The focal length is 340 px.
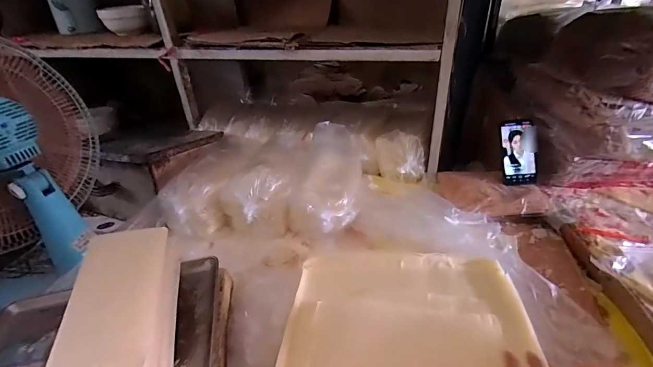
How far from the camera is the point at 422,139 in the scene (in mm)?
895

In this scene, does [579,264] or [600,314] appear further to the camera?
[579,264]

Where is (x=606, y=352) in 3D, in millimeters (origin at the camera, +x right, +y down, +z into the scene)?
(403, 242, 489)

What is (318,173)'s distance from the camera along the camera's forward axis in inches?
32.83

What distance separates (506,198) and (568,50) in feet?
1.36

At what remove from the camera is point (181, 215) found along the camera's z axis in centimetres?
73.7

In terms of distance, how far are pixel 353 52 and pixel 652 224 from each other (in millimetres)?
720

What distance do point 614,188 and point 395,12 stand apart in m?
0.71

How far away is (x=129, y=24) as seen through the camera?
45.88 inches

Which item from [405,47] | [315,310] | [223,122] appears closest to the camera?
[315,310]

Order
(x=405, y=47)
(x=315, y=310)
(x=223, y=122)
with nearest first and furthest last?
(x=315, y=310), (x=405, y=47), (x=223, y=122)

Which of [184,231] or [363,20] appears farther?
[363,20]

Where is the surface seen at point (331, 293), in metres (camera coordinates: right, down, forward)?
(0.009, 0.182, 0.563)

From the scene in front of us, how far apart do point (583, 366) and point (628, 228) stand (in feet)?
1.17

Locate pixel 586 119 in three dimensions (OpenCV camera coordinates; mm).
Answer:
(543, -135, 711)

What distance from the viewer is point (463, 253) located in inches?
25.42

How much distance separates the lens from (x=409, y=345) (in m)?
0.46

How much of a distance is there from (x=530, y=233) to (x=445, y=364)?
0.43 m

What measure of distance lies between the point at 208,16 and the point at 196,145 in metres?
0.58

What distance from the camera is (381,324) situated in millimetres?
478

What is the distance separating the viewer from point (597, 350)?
19.40 inches

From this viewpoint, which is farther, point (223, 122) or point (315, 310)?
point (223, 122)

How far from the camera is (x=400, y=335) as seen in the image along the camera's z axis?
0.47m
